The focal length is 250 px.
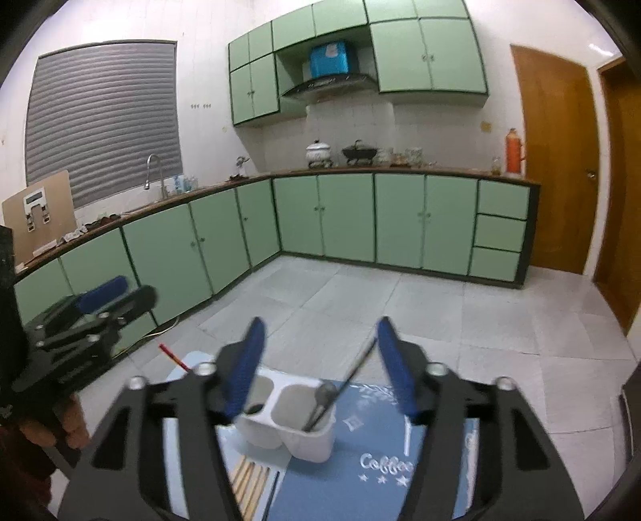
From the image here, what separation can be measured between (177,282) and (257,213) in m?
0.902

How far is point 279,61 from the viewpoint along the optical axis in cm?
169.0

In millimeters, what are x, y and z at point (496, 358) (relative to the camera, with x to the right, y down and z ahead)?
(869, 478, 926)

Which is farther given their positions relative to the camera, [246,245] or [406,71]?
[246,245]

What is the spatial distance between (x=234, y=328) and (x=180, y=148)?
1.633 m

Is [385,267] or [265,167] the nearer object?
[385,267]

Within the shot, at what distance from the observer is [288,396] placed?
0.281 m

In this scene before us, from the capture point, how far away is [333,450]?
0.958ft

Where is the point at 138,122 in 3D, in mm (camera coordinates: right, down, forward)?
(-1481, -1129, 1327)

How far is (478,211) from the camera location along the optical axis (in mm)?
1355

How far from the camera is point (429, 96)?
1.389 m

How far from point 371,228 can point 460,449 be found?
6.010 ft

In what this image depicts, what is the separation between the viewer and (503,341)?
1.010 metres

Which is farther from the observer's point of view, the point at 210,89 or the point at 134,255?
the point at 210,89

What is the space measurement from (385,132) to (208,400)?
7.548 ft

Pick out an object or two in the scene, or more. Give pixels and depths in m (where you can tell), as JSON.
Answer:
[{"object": "white two-compartment holder", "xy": [313, 441], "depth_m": 0.227}, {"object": "blue mat", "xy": [381, 460], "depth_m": 0.264}, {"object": "black-handled utensil", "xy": [353, 372]}]

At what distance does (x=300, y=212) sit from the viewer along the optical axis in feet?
6.849

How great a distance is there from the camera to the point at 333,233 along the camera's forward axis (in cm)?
201.2
